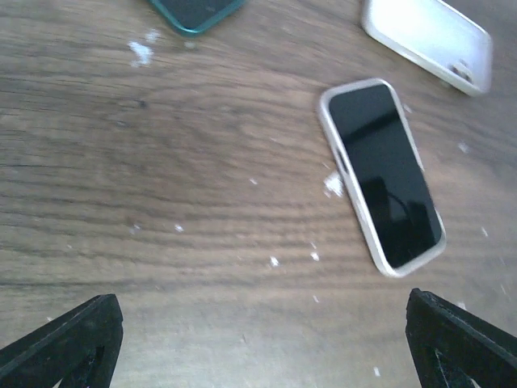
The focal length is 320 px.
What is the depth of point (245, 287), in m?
0.209
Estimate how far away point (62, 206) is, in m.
0.176
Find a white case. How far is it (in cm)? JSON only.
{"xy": [343, 163], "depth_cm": 24.1}
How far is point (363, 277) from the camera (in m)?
0.245
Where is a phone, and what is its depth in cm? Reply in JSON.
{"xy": [361, 113], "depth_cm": 25.0}
